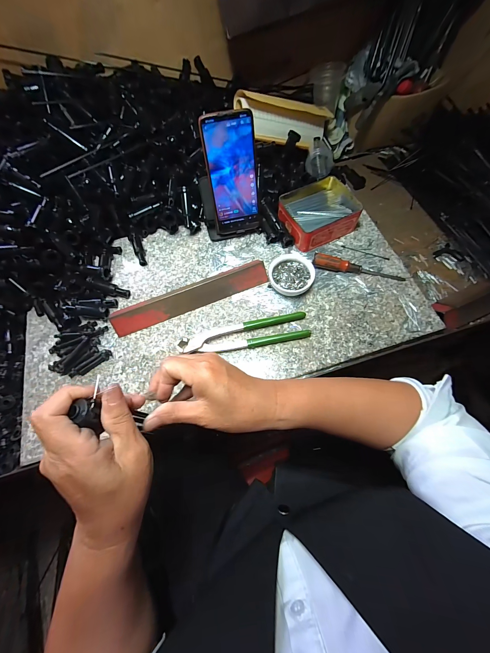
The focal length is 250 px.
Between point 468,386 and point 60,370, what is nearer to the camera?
point 60,370

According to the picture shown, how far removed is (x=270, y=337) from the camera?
1.293 feet

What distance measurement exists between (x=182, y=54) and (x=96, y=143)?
24.1 cm

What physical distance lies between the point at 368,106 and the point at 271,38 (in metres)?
0.225

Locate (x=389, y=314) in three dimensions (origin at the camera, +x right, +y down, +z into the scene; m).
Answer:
(0.231, -0.020, 0.406)

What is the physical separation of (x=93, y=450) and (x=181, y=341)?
8.66 inches

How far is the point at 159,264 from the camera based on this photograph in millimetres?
464

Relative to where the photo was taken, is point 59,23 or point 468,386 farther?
point 468,386

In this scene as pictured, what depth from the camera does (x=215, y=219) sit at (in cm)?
44.9

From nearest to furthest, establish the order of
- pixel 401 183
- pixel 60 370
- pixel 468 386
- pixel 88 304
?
pixel 60 370 < pixel 88 304 < pixel 401 183 < pixel 468 386

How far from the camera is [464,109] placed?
53.4cm

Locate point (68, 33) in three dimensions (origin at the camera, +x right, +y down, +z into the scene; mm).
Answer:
(-286, -473, 410)

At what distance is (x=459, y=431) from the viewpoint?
0.243 meters

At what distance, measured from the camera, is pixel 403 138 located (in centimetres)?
58.0

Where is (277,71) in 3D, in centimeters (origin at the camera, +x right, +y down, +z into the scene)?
(6.9, -53.0, 52.8)

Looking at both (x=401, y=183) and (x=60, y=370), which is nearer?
(x=60, y=370)

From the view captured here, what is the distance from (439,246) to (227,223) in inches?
15.88

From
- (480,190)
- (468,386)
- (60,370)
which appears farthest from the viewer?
(468,386)

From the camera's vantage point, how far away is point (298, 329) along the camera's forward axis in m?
0.400

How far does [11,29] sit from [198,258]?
435 millimetres

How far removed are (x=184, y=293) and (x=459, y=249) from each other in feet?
1.696

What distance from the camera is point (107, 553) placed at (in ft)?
0.627

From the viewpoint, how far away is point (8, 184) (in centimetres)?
41.7
